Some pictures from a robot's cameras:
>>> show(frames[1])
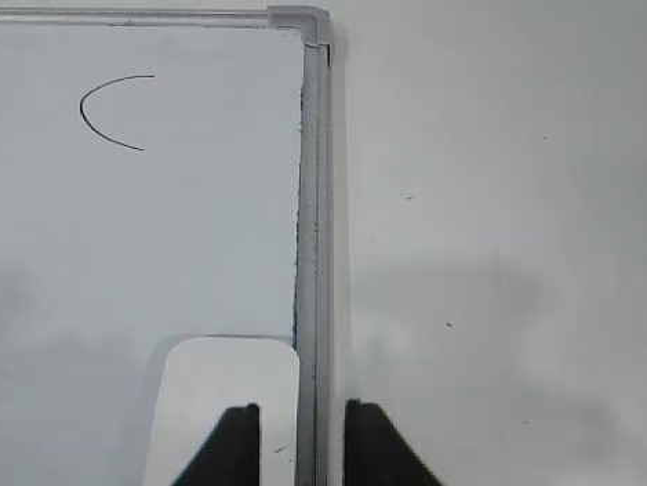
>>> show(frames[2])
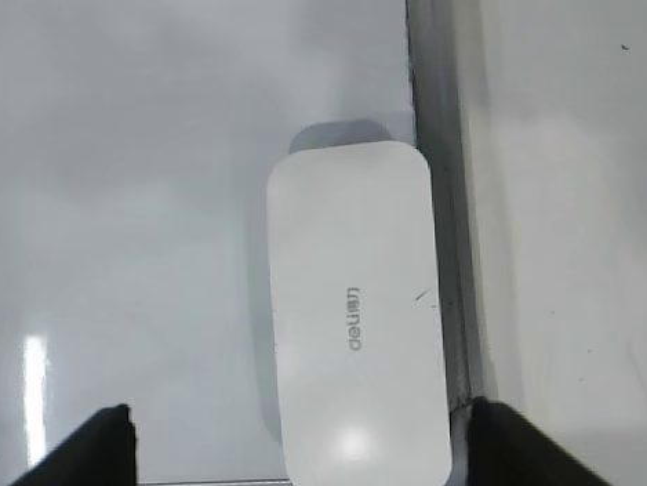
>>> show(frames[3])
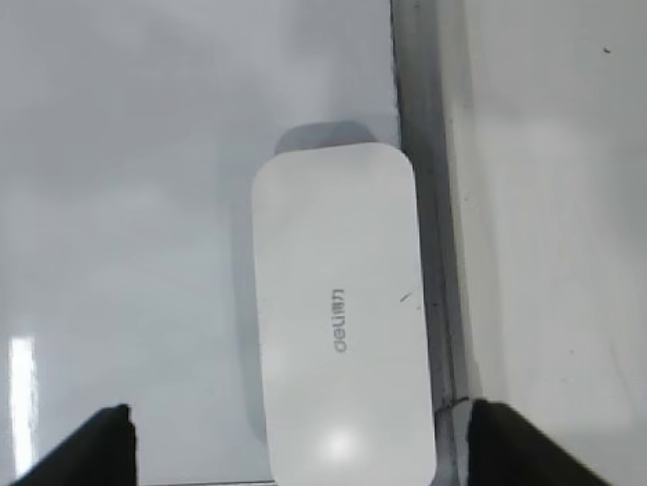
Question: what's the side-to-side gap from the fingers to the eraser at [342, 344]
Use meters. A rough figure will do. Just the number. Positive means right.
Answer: 0.02

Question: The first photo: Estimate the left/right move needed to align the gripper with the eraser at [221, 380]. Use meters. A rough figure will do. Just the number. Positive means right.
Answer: -0.03

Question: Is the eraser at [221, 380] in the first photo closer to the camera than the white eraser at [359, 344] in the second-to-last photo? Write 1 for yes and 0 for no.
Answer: 0

